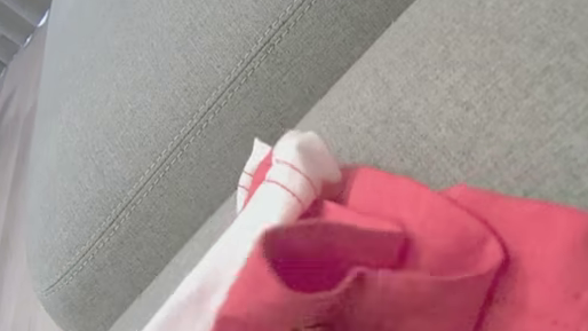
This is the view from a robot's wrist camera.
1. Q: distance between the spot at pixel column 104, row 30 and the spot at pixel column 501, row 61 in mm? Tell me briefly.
I'd say 430 millimetres.
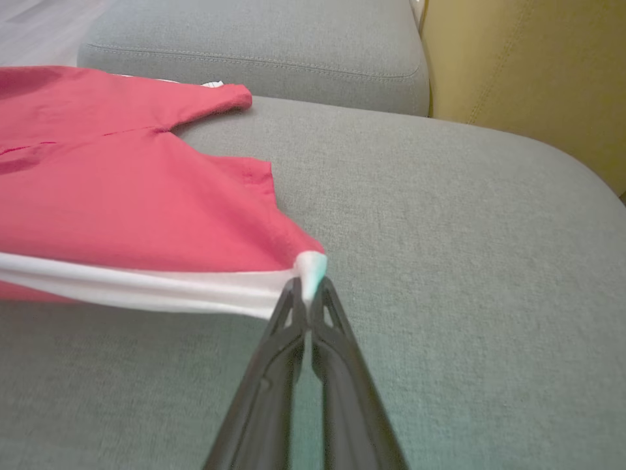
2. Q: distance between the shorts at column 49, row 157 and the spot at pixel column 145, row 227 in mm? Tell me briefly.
I'd say 112 millimetres.
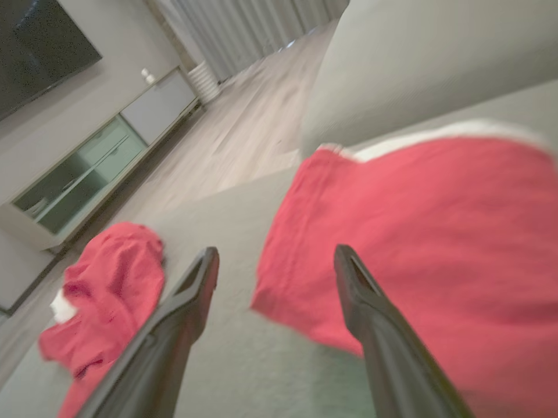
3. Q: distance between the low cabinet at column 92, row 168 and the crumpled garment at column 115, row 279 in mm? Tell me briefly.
I'd say 2004 millimetres.
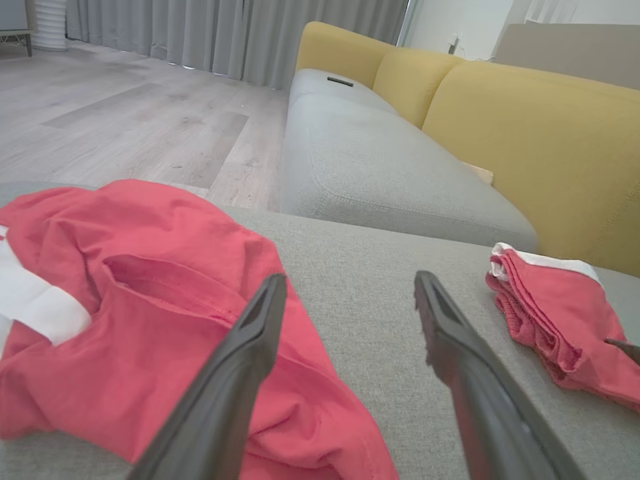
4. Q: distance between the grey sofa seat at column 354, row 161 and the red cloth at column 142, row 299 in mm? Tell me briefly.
I'd say 592 millimetres.
